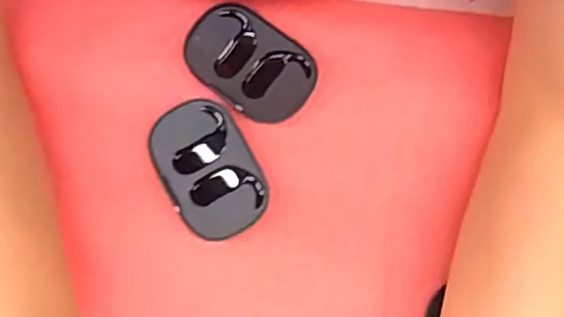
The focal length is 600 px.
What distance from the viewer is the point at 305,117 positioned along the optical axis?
1.295ft

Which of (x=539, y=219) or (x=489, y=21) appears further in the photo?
(x=489, y=21)

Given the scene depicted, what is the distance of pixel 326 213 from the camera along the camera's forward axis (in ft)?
1.278

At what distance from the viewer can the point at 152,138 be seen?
14.92 inches

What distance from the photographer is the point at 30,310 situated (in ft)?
1.011

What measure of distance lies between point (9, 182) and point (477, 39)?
11.46 inches

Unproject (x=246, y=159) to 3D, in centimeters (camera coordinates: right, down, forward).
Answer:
(-2.3, 0.0, 38.0)

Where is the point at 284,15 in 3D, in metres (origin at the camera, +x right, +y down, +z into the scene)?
(0.002, -0.096, 0.394)

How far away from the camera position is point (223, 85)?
1.269 ft

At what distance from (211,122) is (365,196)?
0.110 metres

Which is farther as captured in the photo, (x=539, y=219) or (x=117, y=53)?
(x=117, y=53)

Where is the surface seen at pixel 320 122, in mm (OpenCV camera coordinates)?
(25, -25, 395)

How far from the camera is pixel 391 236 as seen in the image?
386 millimetres

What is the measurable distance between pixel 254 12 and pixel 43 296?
0.212 meters

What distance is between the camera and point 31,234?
32.5 cm

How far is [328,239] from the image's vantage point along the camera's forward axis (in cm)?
38.8

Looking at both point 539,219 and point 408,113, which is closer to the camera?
point 539,219

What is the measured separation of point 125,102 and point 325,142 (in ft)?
0.452

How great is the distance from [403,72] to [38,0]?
0.258m

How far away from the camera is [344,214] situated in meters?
0.389

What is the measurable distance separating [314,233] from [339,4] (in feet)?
0.499
